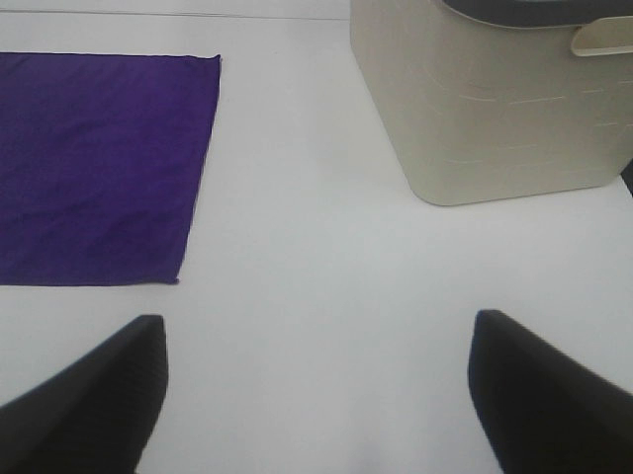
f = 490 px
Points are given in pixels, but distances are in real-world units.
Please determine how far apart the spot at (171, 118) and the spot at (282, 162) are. 13.4 cm.
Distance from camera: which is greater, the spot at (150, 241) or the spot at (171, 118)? The spot at (171, 118).
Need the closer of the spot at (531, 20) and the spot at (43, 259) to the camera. The spot at (531, 20).
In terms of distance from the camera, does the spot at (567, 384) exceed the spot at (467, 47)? Nope.
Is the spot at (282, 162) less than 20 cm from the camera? Nope.
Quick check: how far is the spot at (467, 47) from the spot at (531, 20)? 4.1 cm.
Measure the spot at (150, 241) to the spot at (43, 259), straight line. 8.4 cm.
